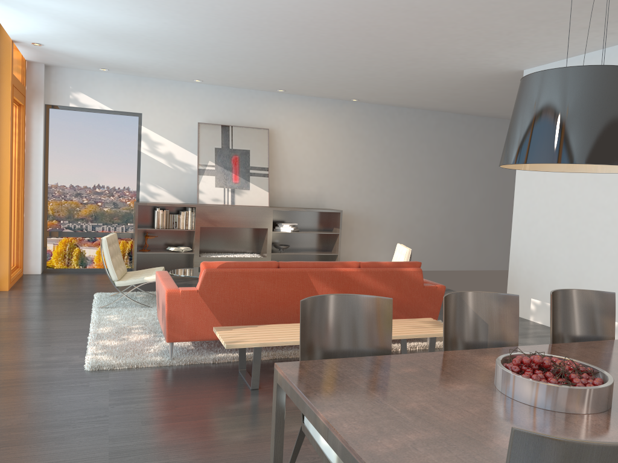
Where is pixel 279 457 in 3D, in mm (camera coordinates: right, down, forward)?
(-129, 998, 2316)

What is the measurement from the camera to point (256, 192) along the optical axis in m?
8.99

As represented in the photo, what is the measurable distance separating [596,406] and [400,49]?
5.01 meters

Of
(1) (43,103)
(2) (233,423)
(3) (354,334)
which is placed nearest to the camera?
(3) (354,334)

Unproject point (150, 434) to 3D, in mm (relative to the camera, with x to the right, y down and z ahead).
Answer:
(-922, 1213, 3116)

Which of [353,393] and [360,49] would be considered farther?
[360,49]

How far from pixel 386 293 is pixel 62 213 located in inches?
228

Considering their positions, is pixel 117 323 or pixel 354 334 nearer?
pixel 354 334

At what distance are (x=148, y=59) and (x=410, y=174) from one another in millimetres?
5312

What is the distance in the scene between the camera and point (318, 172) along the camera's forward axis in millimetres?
9707

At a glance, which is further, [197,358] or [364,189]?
[364,189]

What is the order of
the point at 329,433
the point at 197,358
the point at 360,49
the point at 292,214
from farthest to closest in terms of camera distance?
the point at 292,214 → the point at 360,49 → the point at 197,358 → the point at 329,433

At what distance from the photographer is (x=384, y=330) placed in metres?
2.60

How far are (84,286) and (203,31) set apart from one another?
3.85 m

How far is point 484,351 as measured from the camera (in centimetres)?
267

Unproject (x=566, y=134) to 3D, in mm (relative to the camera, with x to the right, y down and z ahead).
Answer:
(893, -320, 1858)

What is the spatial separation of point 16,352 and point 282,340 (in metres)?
2.30

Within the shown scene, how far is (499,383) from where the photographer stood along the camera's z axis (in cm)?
212

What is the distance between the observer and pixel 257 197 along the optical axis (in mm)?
8992

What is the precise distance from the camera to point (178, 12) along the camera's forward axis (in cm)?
524

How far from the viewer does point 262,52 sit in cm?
661

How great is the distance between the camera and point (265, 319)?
4.54m

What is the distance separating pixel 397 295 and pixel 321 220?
15.8 feet
